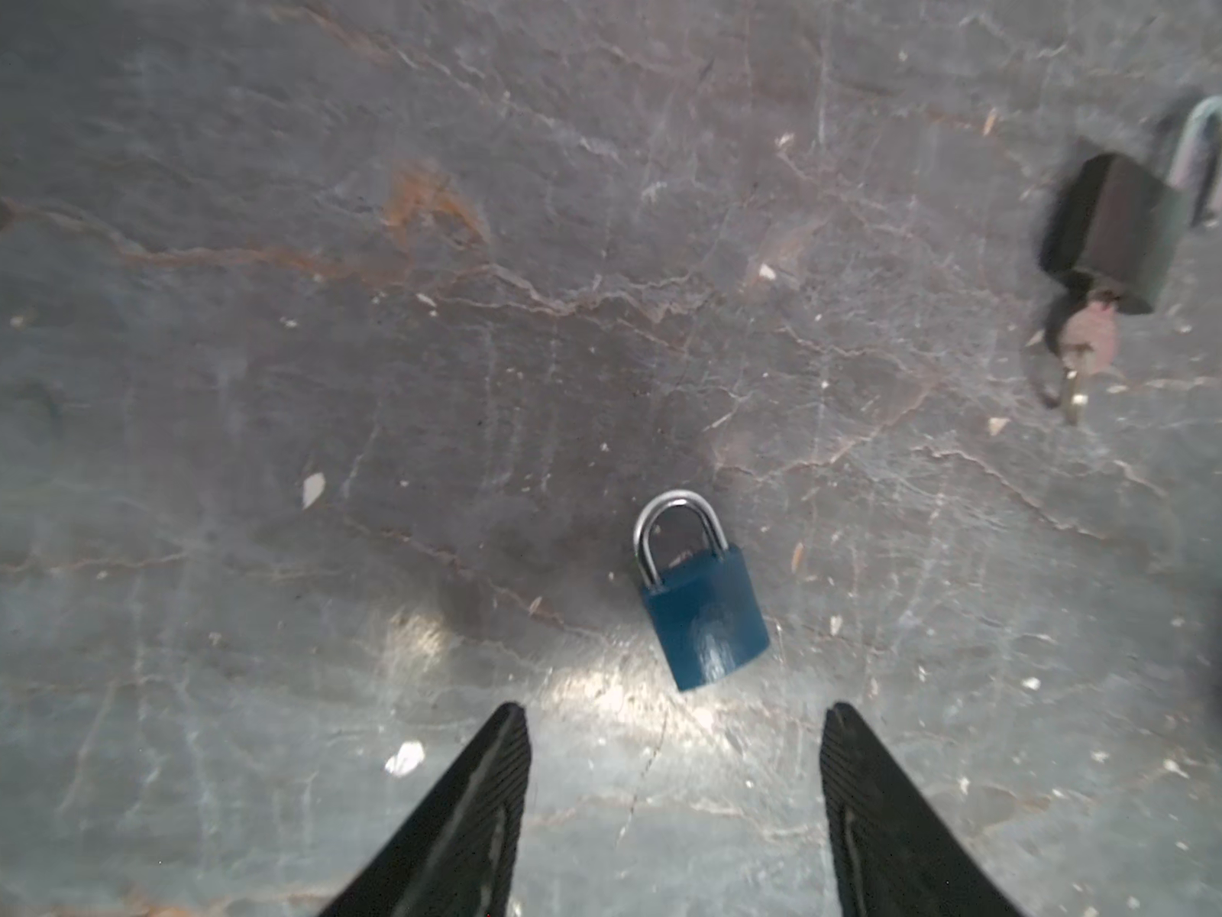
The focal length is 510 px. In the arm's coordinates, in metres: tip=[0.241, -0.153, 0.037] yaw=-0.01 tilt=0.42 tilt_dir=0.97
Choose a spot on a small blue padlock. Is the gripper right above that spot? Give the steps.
Small blue padlock: at (709, 625)
Spot straight below the gripper: (634, 651)
Gap right in the image ≈ 0.015 m
Gap up in the image ≈ 0.009 m
Image right, in the arm's axes = (cos(yaw), sin(yaw)) = (cos(-0.01), sin(-0.01)) = (1.000, -0.010)
Image up, in the arm's axes = (-sin(yaw), cos(yaw)) = (0.010, 1.000)
Move = gap right × image right + gap up × image up = 0.015 × (1.000, -0.010) + 0.009 × (0.010, 1.000) = (0.015, 0.009) m
Target = tip + move = (0.241, -0.153) + (0.015, 0.009) = (0.256, -0.144) m
Length of the move = √(0.015² + 0.009²) = 0.017 m
Lined up (within 0.02 m)? 0.017 < 0.02, so yes
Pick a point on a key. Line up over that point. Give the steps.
Key: at (1091, 332)
Spot straight below the gripper: (634, 651)
Gap right in the image ≈ 0.123 m
Gap up in the image ≈ 0.072 m
Image right, in the arm's axes = (cos(yaw), sin(yaw)) = (cos(-0.01), sin(-0.01)) = (1.000, -0.010)
Image up, in the arm's axes = (-sin(yaw), cos(yaw)) = (0.010, 1.000)
Move = gap right × image right + gap up × image up = 0.123 × (1.000, -0.010) + 0.072 × (0.010, 1.000) = (0.124, 0.071) m
Target = tip + move = (0.241, -0.153) + (0.124, 0.071) = (0.365, -0.082) m
Length of the move = √(0.124² + 0.071²) = 0.143 m
Lined up before the move (within 0.02 m)? 0.143 ≥ 0.02, so no
